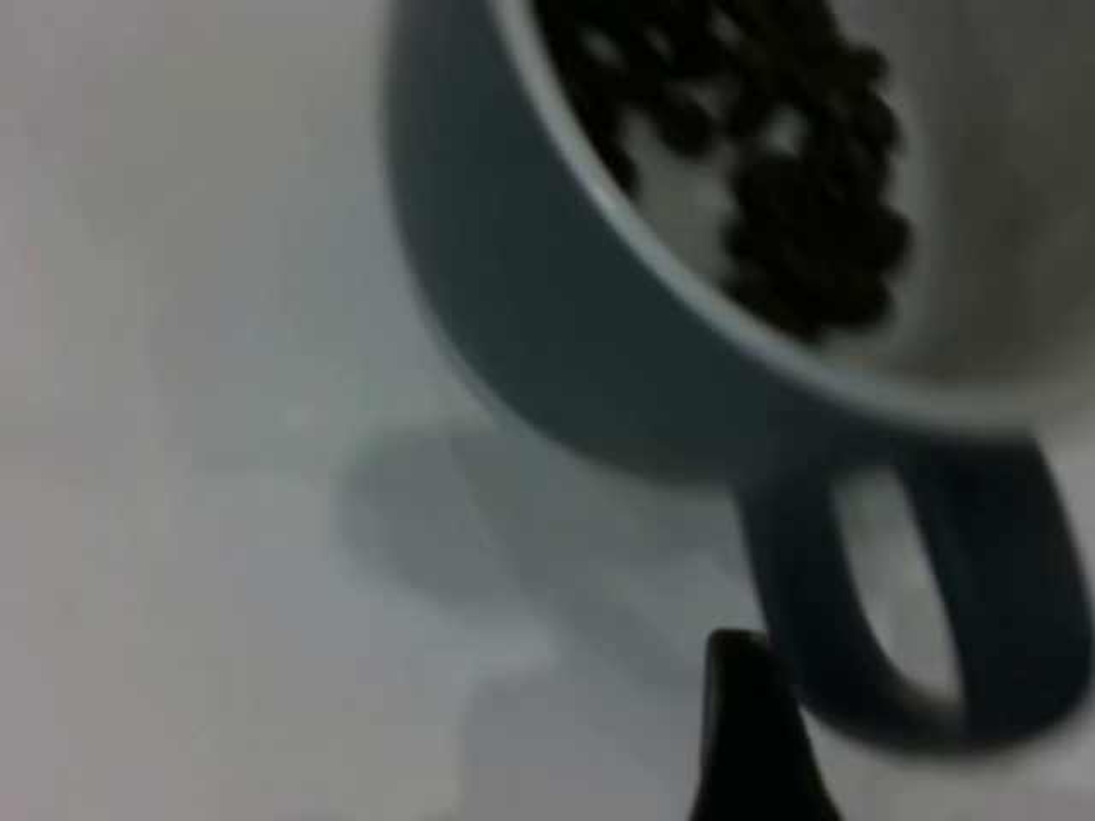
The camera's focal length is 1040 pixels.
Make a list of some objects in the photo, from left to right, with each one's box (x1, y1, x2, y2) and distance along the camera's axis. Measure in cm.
1. coffee bean: [559, 63, 623, 142], 18.2 cm
2. coffee bean: [594, 142, 640, 197], 18.2 cm
3. coffee bean: [648, 89, 715, 156], 18.5 cm
4. coffee bean: [667, 24, 727, 80], 18.5 cm
5. coffee bean: [722, 84, 778, 140], 18.7 cm
6. coffee bean: [724, 221, 778, 263], 18.6 cm
7. coffee bean: [725, 41, 794, 89], 18.7 cm
8. coffee bean: [727, 277, 821, 342], 18.6 cm
9. coffee bean: [732, 156, 804, 224], 18.7 cm
10. coffee bean: [780, 65, 833, 123], 18.8 cm
11. coffee bean: [787, 29, 842, 72], 18.9 cm
12. coffee bean: [840, 46, 890, 87], 19.0 cm
13. coffee bean: [850, 92, 900, 154], 19.0 cm
14. coffee bean: [859, 205, 912, 272], 19.0 cm

